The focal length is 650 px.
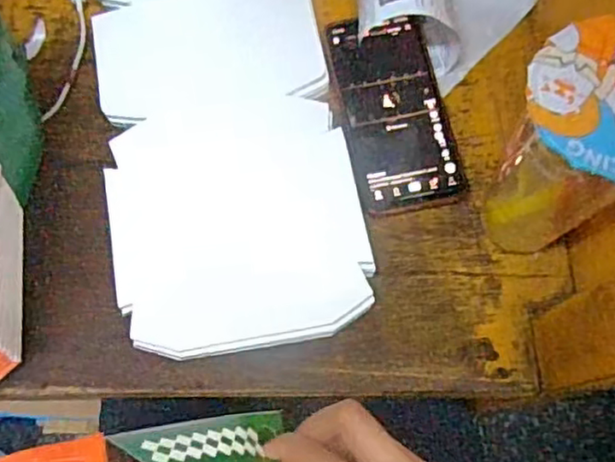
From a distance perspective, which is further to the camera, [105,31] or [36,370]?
[105,31]

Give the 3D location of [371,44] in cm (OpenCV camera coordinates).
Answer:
(5.0, -14.9, 52.8)

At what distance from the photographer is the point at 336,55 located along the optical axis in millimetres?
523

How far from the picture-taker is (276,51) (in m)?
0.54

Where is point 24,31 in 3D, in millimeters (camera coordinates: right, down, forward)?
(-239, -168, 536)

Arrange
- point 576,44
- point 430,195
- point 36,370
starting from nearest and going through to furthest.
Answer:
1. point 576,44
2. point 36,370
3. point 430,195

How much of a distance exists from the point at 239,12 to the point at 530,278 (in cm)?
31.4

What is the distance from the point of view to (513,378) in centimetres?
46.0

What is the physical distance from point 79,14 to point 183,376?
0.32m

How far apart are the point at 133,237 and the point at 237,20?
204 millimetres

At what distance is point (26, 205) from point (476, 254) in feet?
1.09

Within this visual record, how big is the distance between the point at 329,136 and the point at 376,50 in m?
0.08

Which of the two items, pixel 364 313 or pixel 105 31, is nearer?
pixel 364 313

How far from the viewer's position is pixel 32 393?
443 mm

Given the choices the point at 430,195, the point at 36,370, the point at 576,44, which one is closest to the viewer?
the point at 576,44

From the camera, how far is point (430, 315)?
1.546 ft

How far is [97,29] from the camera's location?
52.8 centimetres

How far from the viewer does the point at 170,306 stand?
46.5 cm

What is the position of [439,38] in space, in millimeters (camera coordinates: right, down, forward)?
(105, -154, 534)

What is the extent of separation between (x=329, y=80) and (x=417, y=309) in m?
0.19

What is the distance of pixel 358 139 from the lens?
504 millimetres

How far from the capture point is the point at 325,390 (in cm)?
46.2
